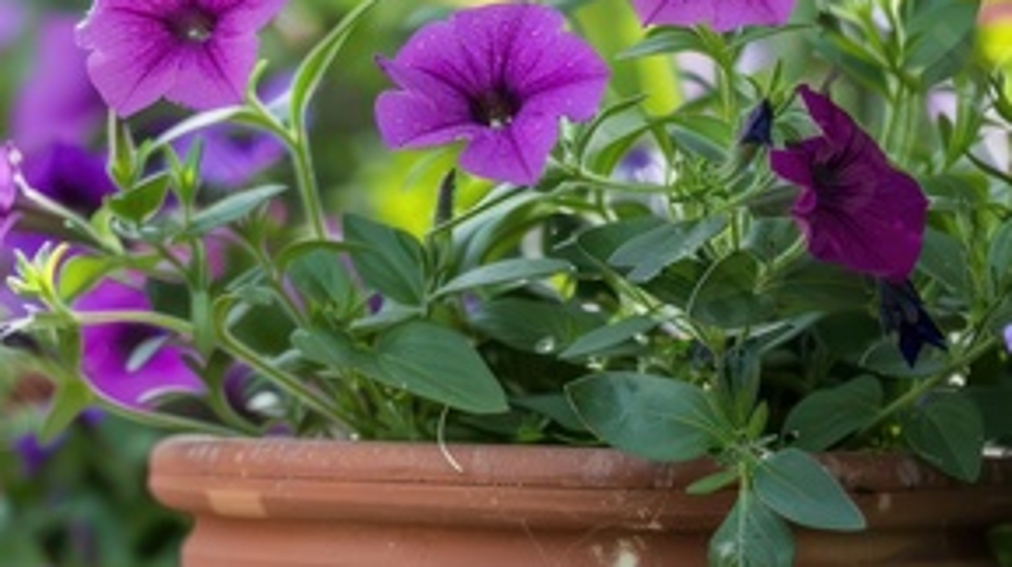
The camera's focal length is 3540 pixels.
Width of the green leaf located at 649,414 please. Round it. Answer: 2 centimetres, roughly.
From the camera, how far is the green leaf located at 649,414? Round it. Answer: It's 102 centimetres away.
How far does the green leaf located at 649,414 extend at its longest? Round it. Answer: 5 centimetres, roughly.
